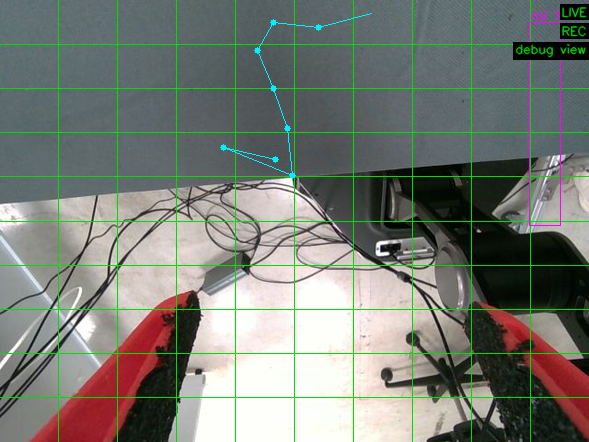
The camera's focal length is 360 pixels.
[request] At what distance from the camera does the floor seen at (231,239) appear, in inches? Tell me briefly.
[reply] Roughly 55.4 inches.
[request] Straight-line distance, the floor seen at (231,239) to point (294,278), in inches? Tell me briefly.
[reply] Roughly 13.0 inches.
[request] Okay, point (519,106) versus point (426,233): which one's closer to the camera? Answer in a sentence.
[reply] Point (519,106) is closer.
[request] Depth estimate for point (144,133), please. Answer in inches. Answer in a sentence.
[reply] Its depth is about 8.5 inches.
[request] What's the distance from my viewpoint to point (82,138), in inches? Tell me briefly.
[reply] Roughly 8.5 inches.
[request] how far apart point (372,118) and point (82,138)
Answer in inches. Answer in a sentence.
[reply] I get 6.9 inches.
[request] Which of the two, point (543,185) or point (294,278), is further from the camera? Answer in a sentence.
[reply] The farther one is point (294,278).
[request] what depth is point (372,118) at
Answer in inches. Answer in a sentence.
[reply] The camera is 8.5 inches from point (372,118).
